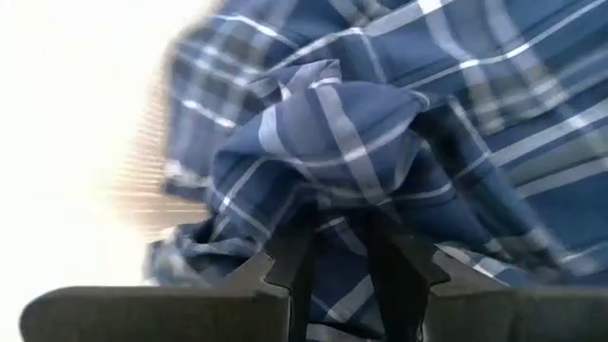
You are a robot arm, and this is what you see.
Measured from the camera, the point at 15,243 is 12.0 centimeters away.
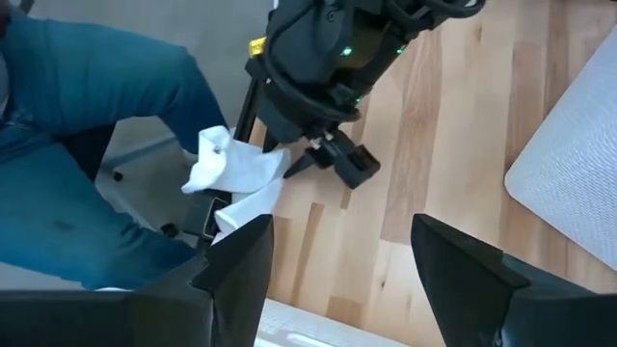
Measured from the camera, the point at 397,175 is 38.7 centimeters away.
